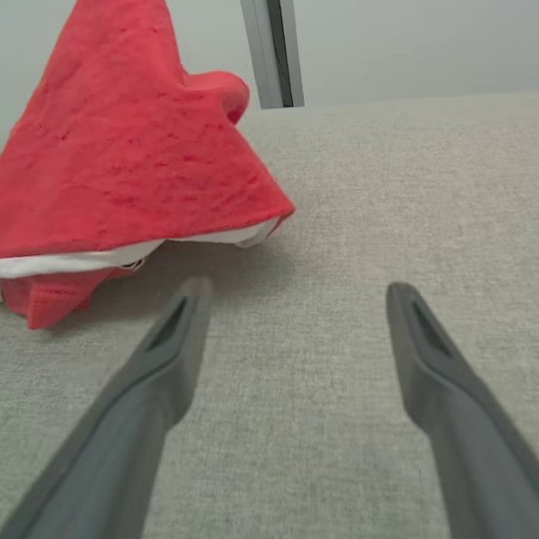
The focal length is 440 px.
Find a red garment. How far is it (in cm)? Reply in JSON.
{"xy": [129, 168], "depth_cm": 15.8}
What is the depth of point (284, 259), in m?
0.22
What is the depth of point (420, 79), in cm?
64.1
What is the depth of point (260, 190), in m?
0.17
